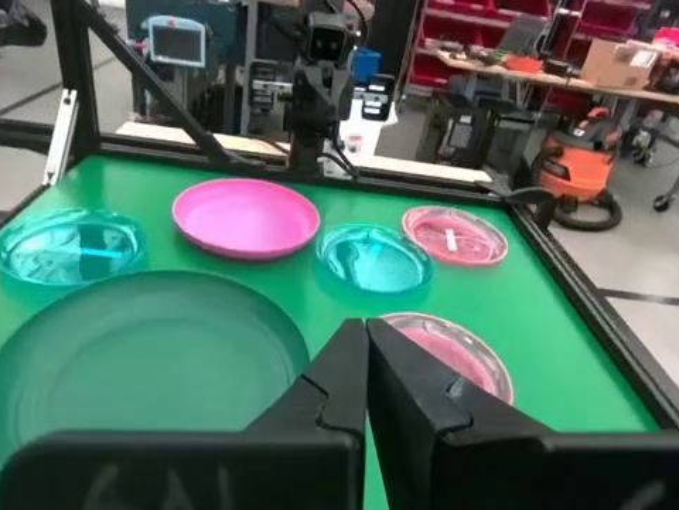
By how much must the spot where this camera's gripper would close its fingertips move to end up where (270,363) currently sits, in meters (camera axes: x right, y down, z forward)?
(-0.066, 0.074, 0.290)

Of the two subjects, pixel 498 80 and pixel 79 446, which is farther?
pixel 498 80

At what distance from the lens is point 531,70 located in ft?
11.206

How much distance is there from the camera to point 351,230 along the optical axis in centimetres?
64.4

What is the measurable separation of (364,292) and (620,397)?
0.281 meters

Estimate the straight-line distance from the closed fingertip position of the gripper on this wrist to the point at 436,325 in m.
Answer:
0.403

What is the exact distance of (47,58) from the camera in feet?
13.595

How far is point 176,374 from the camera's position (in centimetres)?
37.7

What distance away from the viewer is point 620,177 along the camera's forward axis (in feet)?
14.120

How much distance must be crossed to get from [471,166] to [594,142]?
914 mm

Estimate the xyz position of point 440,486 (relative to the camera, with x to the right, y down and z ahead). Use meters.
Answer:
(0.013, 0.030, 0.059)

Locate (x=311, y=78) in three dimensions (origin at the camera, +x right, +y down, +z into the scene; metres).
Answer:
(-0.032, -0.202, 0.531)

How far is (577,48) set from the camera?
5.393 meters

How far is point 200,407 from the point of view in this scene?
353 millimetres

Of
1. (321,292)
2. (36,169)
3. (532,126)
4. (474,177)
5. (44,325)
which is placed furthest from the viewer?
(532,126)

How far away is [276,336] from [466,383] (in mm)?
359

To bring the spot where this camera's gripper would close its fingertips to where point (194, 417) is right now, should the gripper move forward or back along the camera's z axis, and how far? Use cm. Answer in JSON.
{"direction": "forward", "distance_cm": 23.5}

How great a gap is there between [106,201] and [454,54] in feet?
11.328

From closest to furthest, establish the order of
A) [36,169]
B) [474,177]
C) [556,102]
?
1. [474,177]
2. [36,169]
3. [556,102]

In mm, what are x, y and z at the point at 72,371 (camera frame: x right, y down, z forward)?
(-215, 94, 361)

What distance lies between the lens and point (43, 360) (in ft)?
1.175

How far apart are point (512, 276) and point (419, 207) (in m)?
0.189

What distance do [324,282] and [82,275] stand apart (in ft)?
0.858

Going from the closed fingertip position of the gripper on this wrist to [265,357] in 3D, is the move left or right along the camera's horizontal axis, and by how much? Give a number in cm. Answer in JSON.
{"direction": "left", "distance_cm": 7.2}

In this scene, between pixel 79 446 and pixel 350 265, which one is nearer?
pixel 79 446

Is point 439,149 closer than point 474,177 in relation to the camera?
No

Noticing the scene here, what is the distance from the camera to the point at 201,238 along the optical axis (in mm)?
537
